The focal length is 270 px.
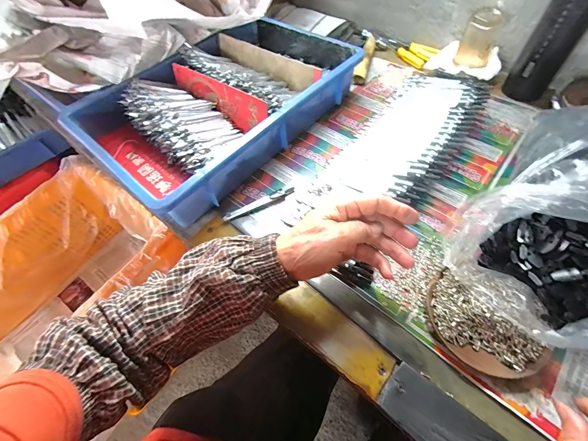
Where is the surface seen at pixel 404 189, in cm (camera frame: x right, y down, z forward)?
(14.2, -4.0, 35.0)

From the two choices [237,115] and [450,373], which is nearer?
[450,373]

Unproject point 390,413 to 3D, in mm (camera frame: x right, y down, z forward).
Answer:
(90, 180, 255)

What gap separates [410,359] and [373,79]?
0.505m

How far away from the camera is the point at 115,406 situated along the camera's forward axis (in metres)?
0.235

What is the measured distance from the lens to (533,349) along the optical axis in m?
0.264

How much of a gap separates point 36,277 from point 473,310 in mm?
892

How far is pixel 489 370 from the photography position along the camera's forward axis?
262mm

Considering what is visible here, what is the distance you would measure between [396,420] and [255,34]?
0.697m

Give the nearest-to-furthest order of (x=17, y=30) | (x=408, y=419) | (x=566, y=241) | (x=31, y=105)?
(x=408, y=419)
(x=566, y=241)
(x=17, y=30)
(x=31, y=105)

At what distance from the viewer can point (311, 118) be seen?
47.0 centimetres

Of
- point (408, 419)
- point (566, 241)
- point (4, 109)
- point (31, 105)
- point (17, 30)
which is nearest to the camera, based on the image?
point (408, 419)

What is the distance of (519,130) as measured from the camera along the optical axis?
44.8 centimetres

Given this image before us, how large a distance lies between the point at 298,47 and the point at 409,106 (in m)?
0.249

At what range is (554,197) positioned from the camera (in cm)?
24.0

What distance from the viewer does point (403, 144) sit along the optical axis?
409mm

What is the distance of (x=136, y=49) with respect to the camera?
1.520ft

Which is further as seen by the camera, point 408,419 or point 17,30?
point 17,30

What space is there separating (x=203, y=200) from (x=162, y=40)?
1.032ft

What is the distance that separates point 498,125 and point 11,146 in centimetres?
104.6

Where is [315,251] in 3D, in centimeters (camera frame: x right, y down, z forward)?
(1.9, 2.7, 24.2)

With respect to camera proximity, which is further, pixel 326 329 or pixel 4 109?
pixel 4 109

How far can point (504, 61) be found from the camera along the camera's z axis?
1.710 feet
